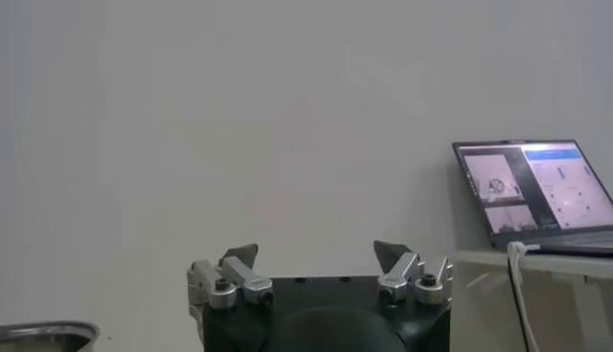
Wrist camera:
The depth of the spot at (467, 65) is 31.4 inches.
The depth of the spot at (206, 96) is 25.7 inches.
The depth of the spot at (180, 302) is 24.2 inches.
The depth of the spot at (548, 114) is 32.9 inches.
The depth of the spot at (326, 257) is 26.3 inches.
The depth of the spot at (593, 319) is 20.4 inches.
